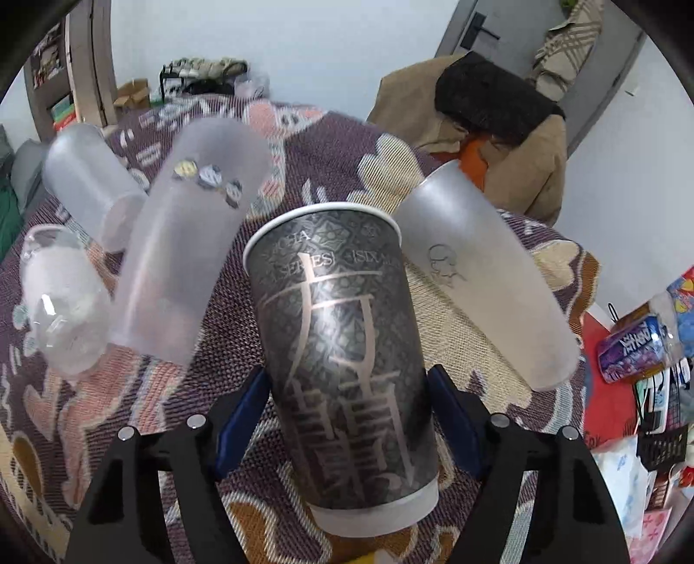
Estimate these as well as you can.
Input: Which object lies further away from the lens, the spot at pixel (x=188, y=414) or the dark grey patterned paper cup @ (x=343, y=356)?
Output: the spot at pixel (x=188, y=414)
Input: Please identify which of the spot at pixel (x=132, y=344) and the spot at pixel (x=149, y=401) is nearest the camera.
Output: the spot at pixel (x=132, y=344)
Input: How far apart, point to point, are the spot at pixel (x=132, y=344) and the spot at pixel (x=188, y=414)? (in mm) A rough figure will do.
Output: 60 mm
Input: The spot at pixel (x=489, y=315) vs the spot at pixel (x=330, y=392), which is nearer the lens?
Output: the spot at pixel (x=330, y=392)
